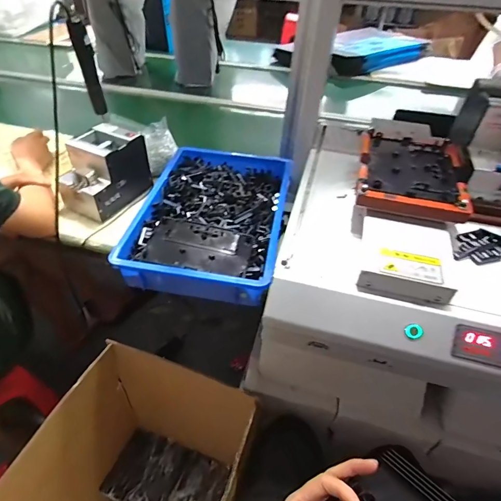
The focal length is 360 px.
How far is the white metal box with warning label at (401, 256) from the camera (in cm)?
51.6
